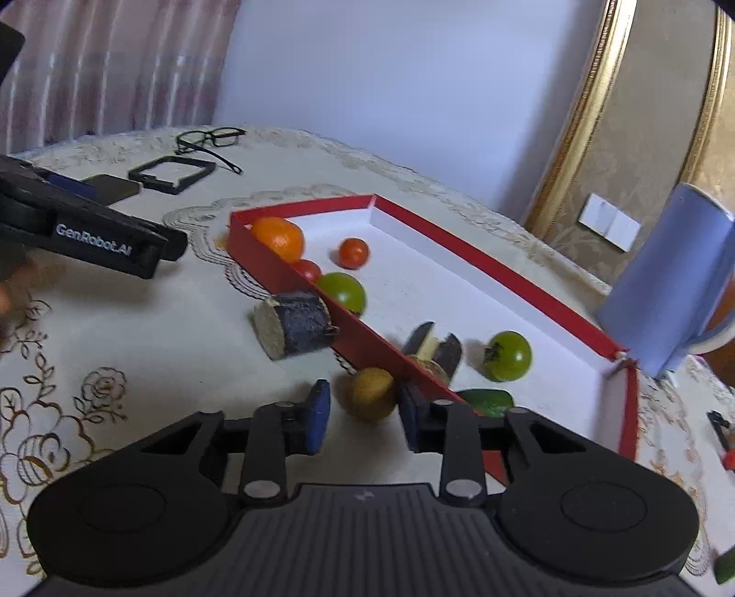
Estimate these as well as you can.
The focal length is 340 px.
Question: What's the distance to pixel (240, 42) from the camera position, in centimetres? Just the number.
Answer: 98.5

Question: which one closer to camera, pixel (389, 292) or pixel (131, 265)?
Answer: pixel (131, 265)

Question: Tell me if pixel (519, 421) is nearer to the camera than 10 centimeters.
Answer: yes

Question: What depth does the camera see pixel (271, 17) at, in centimetres? Just the number.
Answer: 90.0

Question: Compare the depth of pixel (558, 367) and pixel (353, 287). Which is farther?
Answer: pixel (558, 367)

